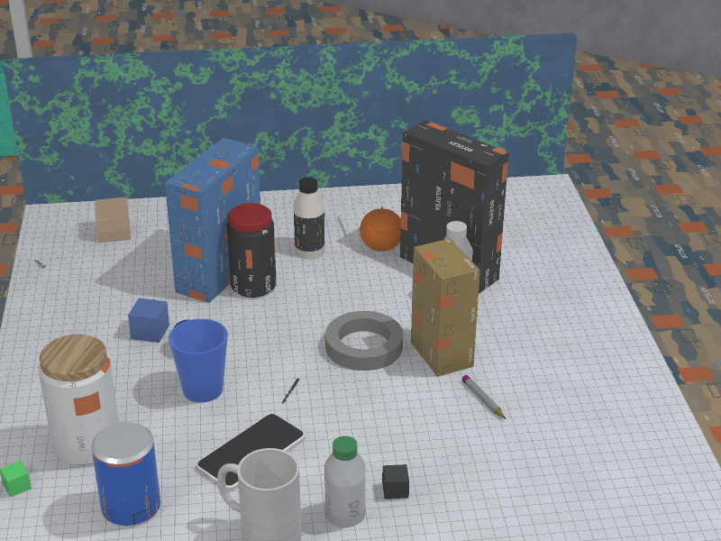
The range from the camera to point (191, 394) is 1.7 m.
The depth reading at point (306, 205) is 2.0 m.
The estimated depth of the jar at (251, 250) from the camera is 1.9 m.
